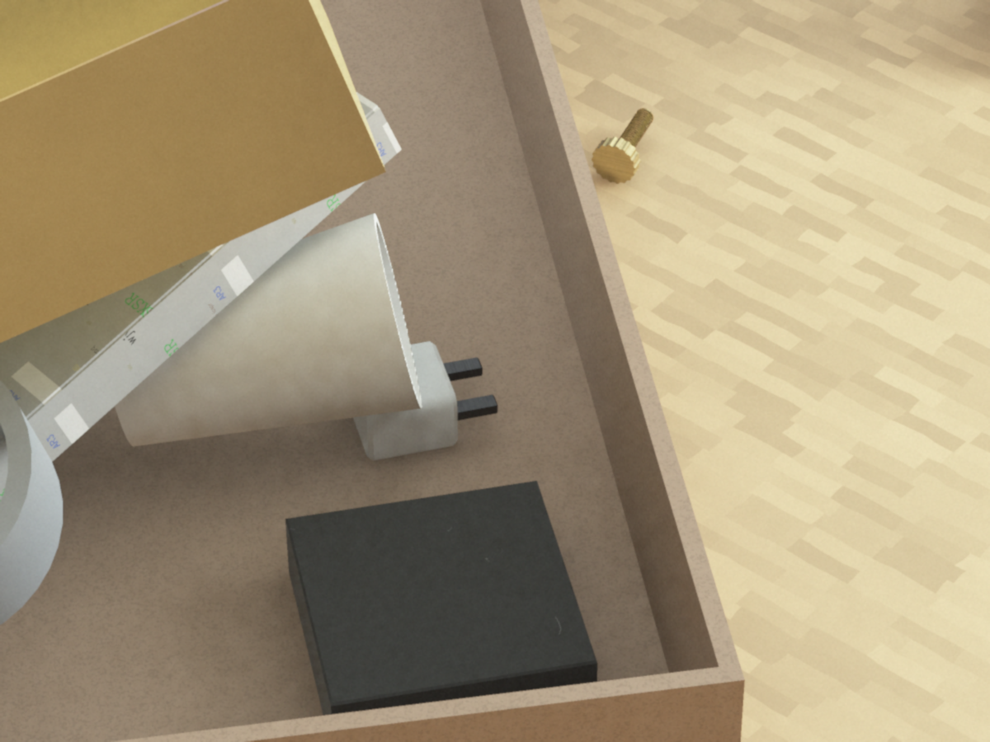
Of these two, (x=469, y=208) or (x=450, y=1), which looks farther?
(x=450, y=1)

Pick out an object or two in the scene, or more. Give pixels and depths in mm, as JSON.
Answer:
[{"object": "bolt", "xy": [622, 150], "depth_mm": 1310}, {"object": "cup", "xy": [289, 349], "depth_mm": 1131}]

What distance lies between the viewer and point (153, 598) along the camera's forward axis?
3.735ft

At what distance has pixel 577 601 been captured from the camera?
1137 millimetres

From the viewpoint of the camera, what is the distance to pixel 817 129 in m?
1.35

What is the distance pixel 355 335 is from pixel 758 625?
0.571ft

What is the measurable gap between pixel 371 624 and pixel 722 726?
135mm

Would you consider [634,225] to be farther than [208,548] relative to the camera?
Yes

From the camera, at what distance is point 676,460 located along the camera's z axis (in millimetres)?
1085

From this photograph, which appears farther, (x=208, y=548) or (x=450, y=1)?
(x=450, y=1)

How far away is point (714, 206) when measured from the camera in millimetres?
1311

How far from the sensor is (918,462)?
3.919 feet

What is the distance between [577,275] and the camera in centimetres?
122.1

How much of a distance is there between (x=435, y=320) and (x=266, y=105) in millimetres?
272

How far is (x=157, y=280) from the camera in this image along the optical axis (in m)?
1.12

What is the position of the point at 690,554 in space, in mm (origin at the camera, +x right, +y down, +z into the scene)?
(64, 60, 1051)

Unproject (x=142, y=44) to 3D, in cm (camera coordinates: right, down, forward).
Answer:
(-10.7, -9.9, 98.1)

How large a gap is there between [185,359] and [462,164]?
0.754ft
